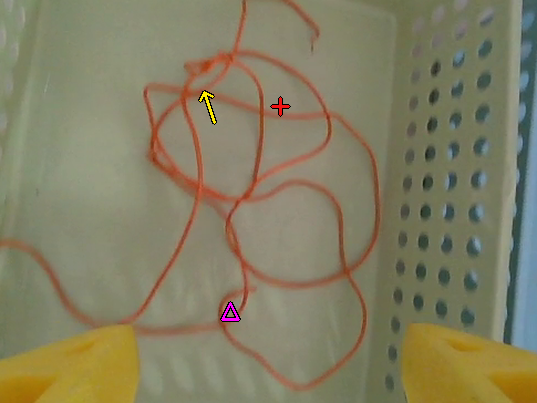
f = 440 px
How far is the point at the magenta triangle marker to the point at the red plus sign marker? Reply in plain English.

Straight-line distance, the point at the magenta triangle marker to the point at the red plus sign marker: 109 millimetres.

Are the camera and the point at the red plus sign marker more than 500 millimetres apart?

no

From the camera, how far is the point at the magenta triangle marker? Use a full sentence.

The range from the camera to the point at the magenta triangle marker is 221 millimetres.

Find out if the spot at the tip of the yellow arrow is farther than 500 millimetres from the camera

no

